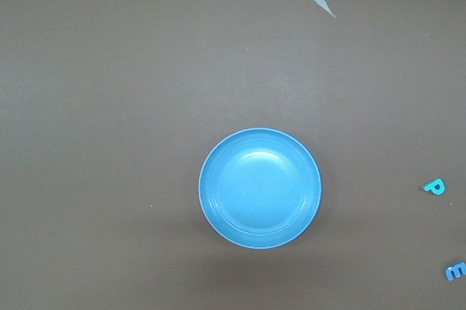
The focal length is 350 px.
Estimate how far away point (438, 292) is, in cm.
60.6
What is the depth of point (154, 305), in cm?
60.7
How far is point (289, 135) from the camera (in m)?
0.567
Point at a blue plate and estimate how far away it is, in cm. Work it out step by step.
Position in the image: (259, 188)
Edges: (198, 189), (320, 189)
Size in the image = 320 - 198 = 122 px
Physical size: about 19.8 cm
Depth = focal length * physical size / size in the image = 350 * 19.8 / 122 = 56.8 cm
